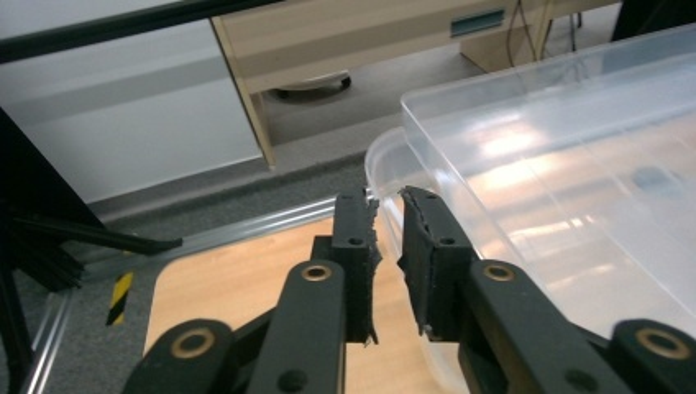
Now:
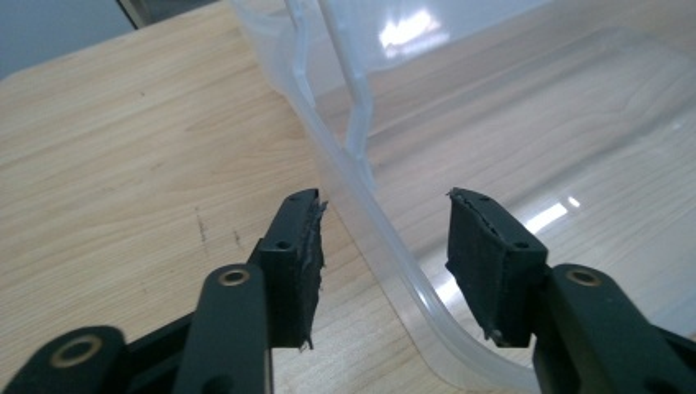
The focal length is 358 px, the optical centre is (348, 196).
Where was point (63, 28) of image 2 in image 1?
[198, 132]
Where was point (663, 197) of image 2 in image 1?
out of view
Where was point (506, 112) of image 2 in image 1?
out of view
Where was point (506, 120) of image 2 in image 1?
out of view
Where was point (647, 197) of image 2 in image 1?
out of view
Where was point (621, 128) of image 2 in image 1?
out of view
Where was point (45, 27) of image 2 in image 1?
[185, 130]
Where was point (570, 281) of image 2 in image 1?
on the gripper
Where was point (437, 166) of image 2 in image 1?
out of view
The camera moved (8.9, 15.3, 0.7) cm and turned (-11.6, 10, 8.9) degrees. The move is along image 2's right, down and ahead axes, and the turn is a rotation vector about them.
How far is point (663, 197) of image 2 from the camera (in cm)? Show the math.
Match in image 1: out of view, so can't triangulate
Depth ≈ 21.9 cm
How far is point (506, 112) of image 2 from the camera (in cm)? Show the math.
Match in image 1: out of view, so can't triangulate
Depth ≈ 27.0 cm
